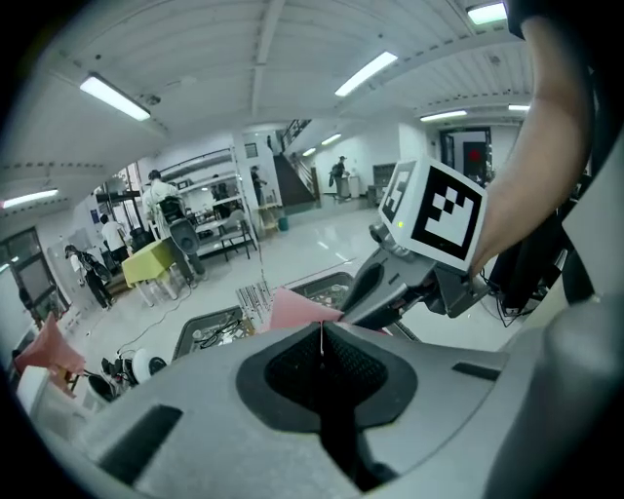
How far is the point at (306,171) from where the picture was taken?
That's 545.1 cm.
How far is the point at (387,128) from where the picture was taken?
That's 299.1 cm.
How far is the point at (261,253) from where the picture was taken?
That's 244.1 cm.
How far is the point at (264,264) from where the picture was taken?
That's 209.3 cm.
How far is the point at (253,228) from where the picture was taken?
That's 300.5 cm.
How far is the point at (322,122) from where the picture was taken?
That's 376.2 cm.
